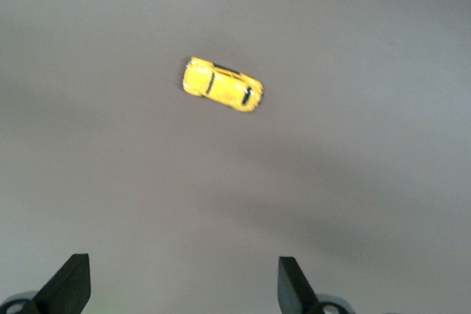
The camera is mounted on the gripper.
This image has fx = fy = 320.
how far in front of the tool tip is the yellow beetle car seen at <210, 80>, along the approach
No need to be exact. Use a full sentence.
Ignoring sideways offset, the yellow beetle car seen at <210, 80> is ahead of the fingertips along the gripper's pointing direction by 0.27m.

Is the yellow beetle car seen at <210, 80> to your left, gripper-wise? Reply YES or NO.
NO.

Based on the wrist camera, what up or down move of the end effector aligns it with the yellow beetle car seen at <210, 80>? No need to be exact. Use a full sentence.
Aligning the fingers with the yellow beetle car seen at <210, 80>, as seen in the wrist camera, takes a vertical move of 0.11m up.

